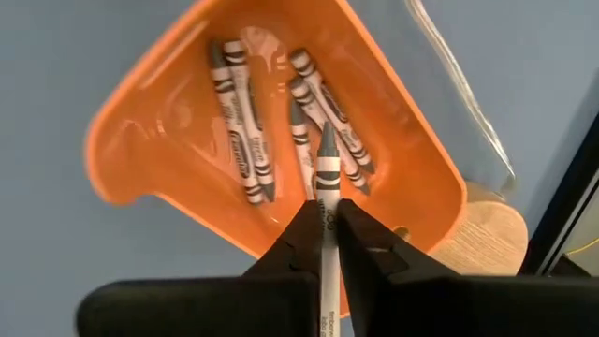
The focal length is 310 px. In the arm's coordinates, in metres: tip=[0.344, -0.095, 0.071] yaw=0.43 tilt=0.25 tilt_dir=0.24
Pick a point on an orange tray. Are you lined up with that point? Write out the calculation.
Orange tray: pixel (131, 160)
Where the gripper would land: (286, 151)
Offset right in the image ≈ -0.070 m
Offset up in the image ≈ 0.016 m (measured parallel to the ground, though from here the point appears below the landing spot)
Image right, in the arm's axes = (cos(yaw), sin(yaw)) = (cos(0.43), sin(0.43)) = (0.909, 0.417)
Image up, in the arm's axes = (-sin(yaw), cos(yaw)) = (-0.417, 0.909)
Move = offset right × image right + offset up × image up = -0.070 × (0.909, 0.417) + 0.016 × (-0.417, 0.909) = (-0.070, -0.015) m
Goal = tip + move = (0.344, -0.095) + (-0.070, -0.015) = (0.274, -0.110) m
Length of the move = √((-0.070)² + (-0.015)²) = 0.072 m
Lined up (within 0.02 m)? 0.072 ≥ 0.02, so no
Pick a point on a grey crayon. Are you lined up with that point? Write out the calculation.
Grey crayon: pixel (327, 173)
Where the gripper would land: (286, 151)
Offset right in the image ≈ -0.001 m
Offset up in the image ≈ 0.019 m (measured parallel to the ground, though from here the point appears below the landing spot)
Image right, in the arm's axes = (cos(yaw), sin(yaw)) = (cos(0.43), sin(0.43)) = (0.909, 0.417)
Image up, in the arm's axes = (-sin(yaw), cos(yaw)) = (-0.417, 0.909)
Move = offset right × image right + offset up × image up = -0.001 × (0.909, 0.417) + 0.019 × (-0.417, 0.909) = (-0.009, 0.017) m
Goal = tip + move = (0.344, -0.095) + (-0.009, 0.017) = (0.335, -0.078) m
Length of the move = √((-0.009)² + 0.017²) = 0.019 m
Lined up (within 0.02 m)? 0.019 < 0.02, so yes
